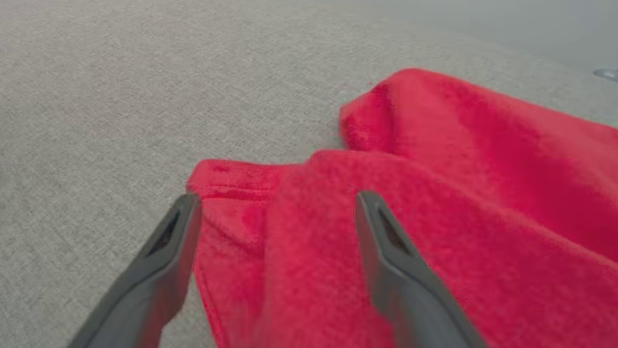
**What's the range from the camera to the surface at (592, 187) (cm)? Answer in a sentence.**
Its depth is about 13.4 centimetres.

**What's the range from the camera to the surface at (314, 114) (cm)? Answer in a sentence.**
Its depth is about 22.1 centimetres.

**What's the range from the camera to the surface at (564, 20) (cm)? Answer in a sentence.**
Its depth is about 49.2 centimetres.

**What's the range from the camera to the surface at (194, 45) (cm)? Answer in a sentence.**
Its depth is about 27.6 centimetres.

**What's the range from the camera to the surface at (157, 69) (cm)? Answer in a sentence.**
Its depth is about 24.8 centimetres.

